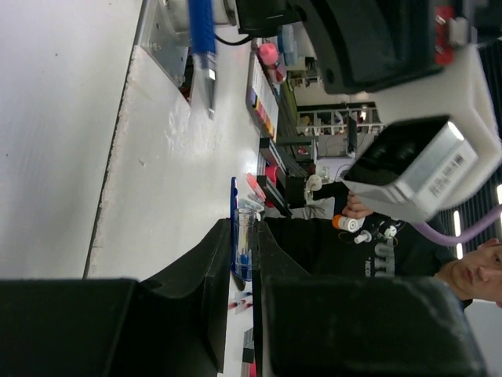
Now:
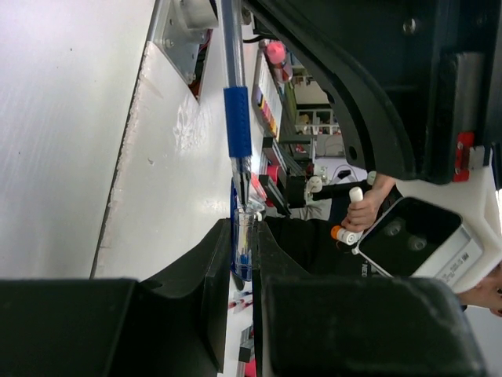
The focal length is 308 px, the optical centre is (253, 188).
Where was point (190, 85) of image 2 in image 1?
[180, 87]
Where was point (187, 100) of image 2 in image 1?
[178, 102]
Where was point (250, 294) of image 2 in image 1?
[251, 294]
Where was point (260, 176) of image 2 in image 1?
[258, 177]
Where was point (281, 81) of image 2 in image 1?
[276, 82]
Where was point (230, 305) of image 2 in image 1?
[230, 306]
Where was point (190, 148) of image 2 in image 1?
[184, 150]
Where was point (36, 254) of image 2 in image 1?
[27, 253]
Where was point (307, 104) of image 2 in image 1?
[307, 106]
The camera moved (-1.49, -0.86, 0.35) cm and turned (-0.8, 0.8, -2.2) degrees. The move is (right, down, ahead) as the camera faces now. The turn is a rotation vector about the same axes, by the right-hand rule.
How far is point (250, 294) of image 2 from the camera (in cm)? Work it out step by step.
Match in image 1: (251, 294)
Lens distortion: small
With the camera's turn undone = (251, 294) rotated by (0.8, -0.8, 2.2) degrees = (243, 289)
Shift in x = 243 − 250 = -7 px, too small to triangulate
Depth ≈ 75.1 cm
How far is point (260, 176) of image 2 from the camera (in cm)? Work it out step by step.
Match in image 1: (258, 177)
Lens distortion: small
With the camera's turn undone = (258, 177) rotated by (0.8, -0.8, 2.2) degrees = (254, 173)
Shift in x = 254 − 260 = -6 px, too small to triangulate
Depth ≈ 80.6 cm
